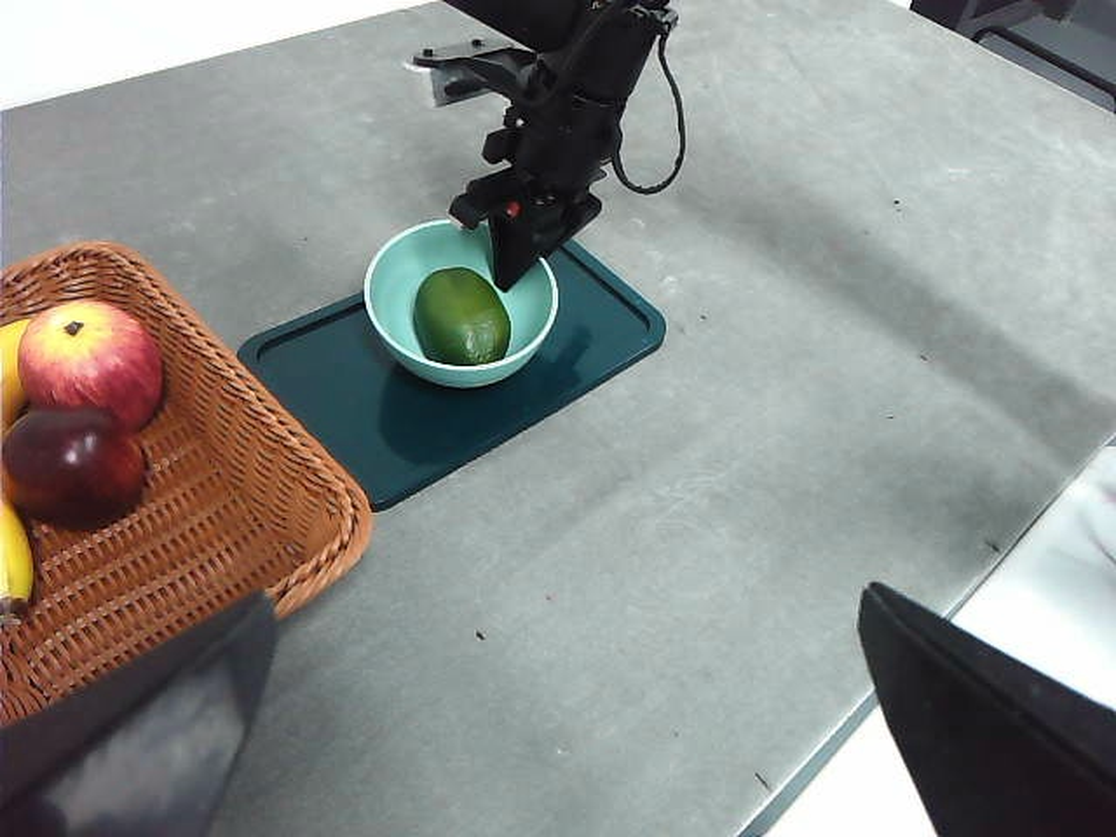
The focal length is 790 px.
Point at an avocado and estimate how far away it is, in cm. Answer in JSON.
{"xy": [462, 314], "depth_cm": 49.5}
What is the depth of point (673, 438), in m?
0.52
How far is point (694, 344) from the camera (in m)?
0.57
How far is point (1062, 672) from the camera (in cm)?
44.2
